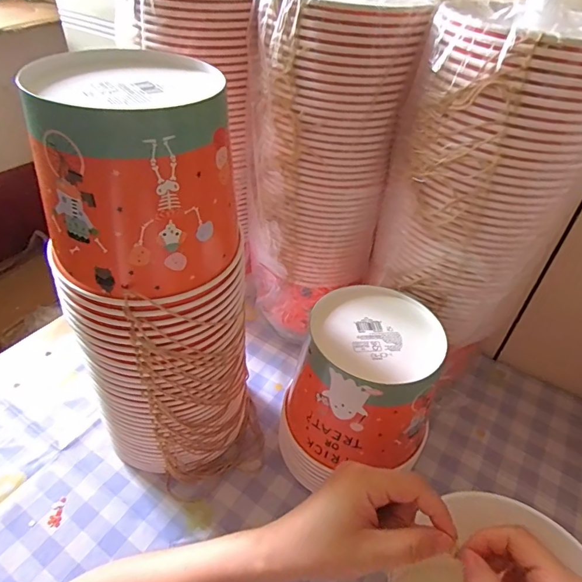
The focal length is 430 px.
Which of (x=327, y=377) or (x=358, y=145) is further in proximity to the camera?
(x=358, y=145)

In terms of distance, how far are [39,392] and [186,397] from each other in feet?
0.88

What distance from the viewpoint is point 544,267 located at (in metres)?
0.55

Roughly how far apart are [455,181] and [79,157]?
11.59 inches

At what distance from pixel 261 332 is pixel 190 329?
31.4 cm

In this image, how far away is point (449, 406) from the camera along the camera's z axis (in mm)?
573

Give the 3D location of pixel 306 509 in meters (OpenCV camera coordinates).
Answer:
(0.010, 0.142, 0.279)

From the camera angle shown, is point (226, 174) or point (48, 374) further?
point (48, 374)

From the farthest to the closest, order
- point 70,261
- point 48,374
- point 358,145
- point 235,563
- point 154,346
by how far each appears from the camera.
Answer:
point 48,374 → point 358,145 → point 154,346 → point 70,261 → point 235,563

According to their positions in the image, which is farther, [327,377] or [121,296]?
[327,377]

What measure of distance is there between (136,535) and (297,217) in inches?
14.79

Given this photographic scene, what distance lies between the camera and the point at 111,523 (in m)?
0.44

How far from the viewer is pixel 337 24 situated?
36.4 cm

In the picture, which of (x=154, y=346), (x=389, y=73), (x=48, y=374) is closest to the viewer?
(x=154, y=346)

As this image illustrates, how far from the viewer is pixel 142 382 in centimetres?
37.3

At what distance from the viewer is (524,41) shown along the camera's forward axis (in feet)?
0.98

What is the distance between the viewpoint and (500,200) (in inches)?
14.58

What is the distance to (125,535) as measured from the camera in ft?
1.43

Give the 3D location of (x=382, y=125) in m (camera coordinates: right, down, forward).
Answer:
(0.090, -0.162, 0.418)

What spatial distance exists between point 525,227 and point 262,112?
0.27 meters

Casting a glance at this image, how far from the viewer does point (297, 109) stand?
1.367ft

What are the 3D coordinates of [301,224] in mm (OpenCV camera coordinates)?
(12, -77, 496)

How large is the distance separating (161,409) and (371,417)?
19.5cm
